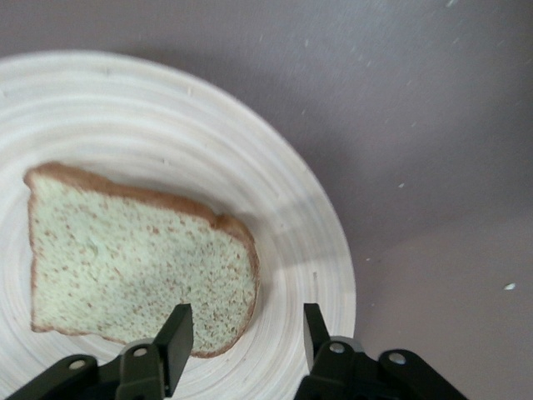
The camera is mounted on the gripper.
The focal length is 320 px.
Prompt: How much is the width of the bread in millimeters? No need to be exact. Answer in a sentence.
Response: The bread has a width of 139 mm.

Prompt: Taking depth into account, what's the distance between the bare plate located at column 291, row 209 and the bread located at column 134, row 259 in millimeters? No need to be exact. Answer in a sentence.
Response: The bare plate and the bread are 99 mm apart.

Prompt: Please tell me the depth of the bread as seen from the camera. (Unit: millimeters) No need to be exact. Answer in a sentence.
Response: From the viewpoint of this photo, the bread is 193 mm away.

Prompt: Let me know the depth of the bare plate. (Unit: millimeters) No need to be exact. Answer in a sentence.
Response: From the lens, the bare plate is about 179 mm away.

